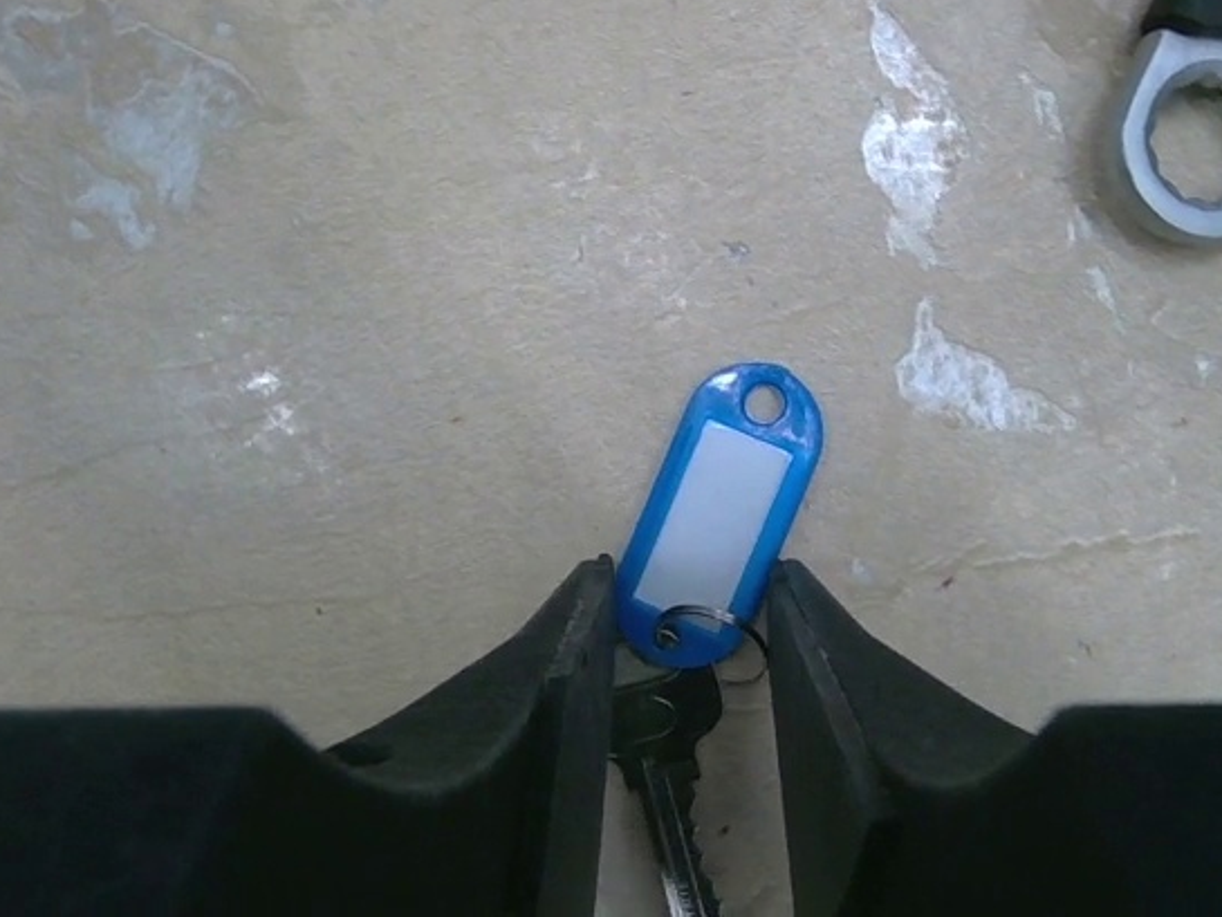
The width of the blue-tagged key at (x=745, y=451) is 22 millimeters.
